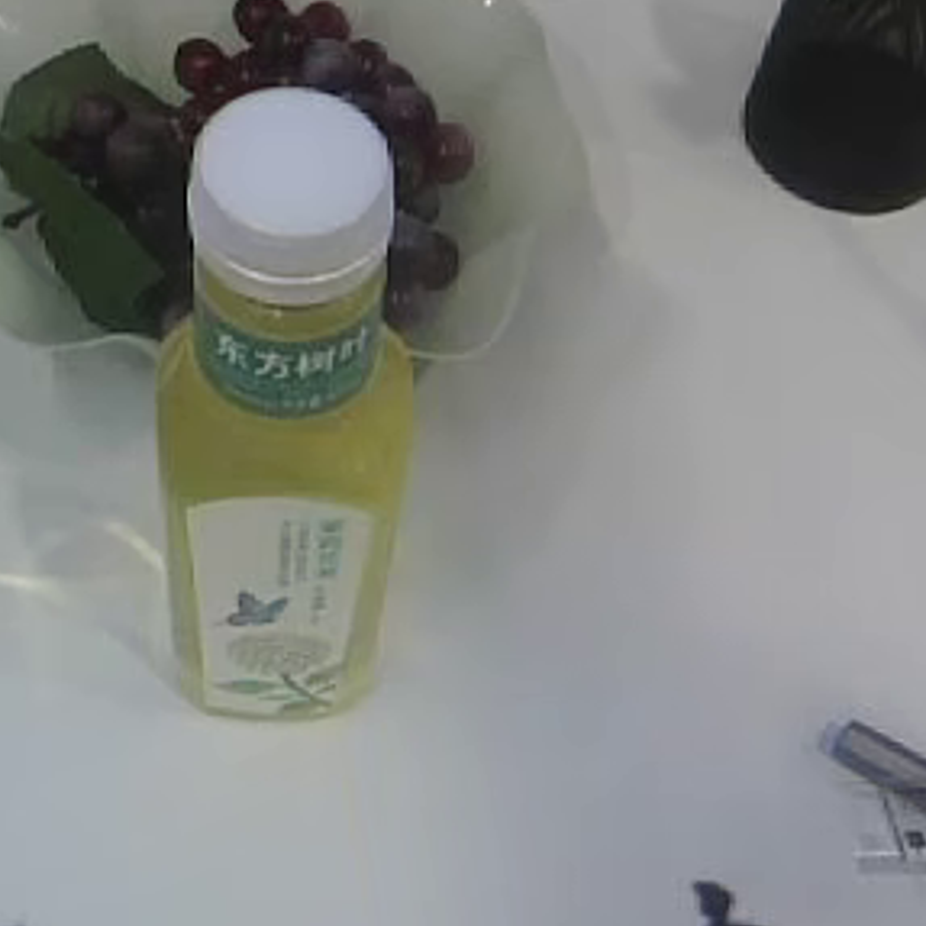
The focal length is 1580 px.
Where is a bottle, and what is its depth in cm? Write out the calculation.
Location: (288, 379)
Endpoints: (159, 404), (411, 404)
Size in the image = 411 - 159 = 252 px
Physical size ≈ 5.8 cm
Distance from the camera = focal length × physical size / size in the image = 1580 × 5.8 / 252 = 36.4 cm
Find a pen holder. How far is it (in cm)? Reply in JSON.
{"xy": [911, 1], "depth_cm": 50.2}
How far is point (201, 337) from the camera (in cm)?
34.1
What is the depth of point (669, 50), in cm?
61.7
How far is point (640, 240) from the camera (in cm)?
57.2
